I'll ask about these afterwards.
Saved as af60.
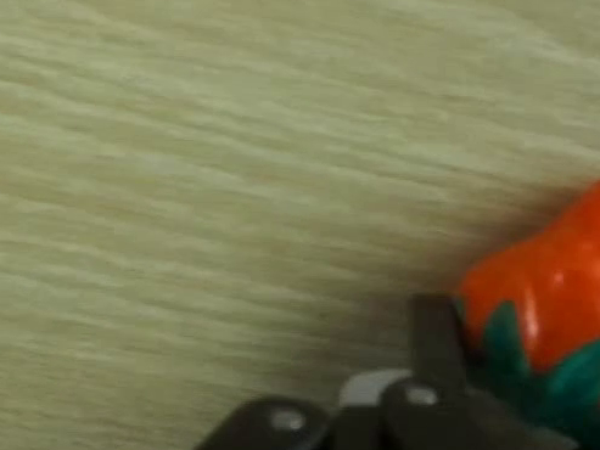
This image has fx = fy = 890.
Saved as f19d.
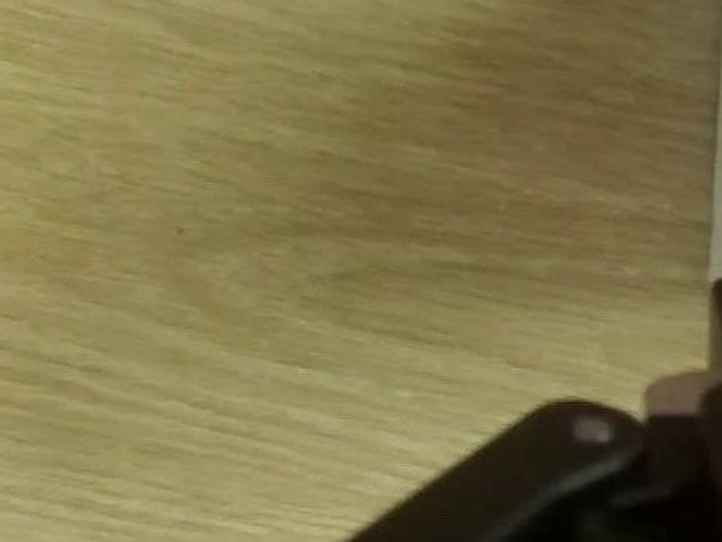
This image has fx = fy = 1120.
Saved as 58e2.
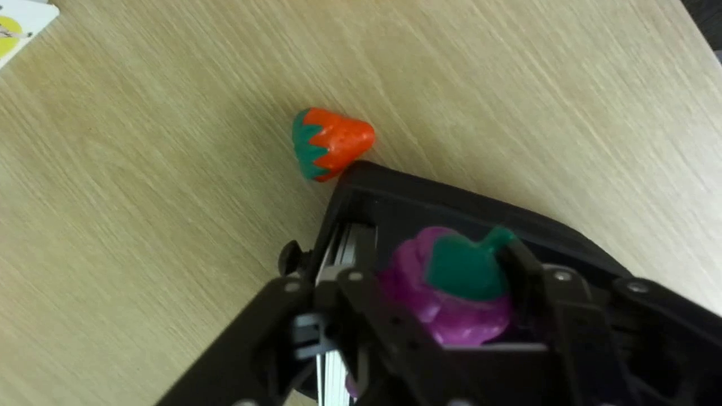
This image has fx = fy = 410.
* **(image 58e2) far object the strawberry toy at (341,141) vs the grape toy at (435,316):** The strawberry toy.
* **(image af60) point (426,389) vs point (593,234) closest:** Point (426,389).
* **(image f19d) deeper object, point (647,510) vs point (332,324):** Point (332,324).
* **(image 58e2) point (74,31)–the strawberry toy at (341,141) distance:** 19.7cm.
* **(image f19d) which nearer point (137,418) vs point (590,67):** Point (590,67).
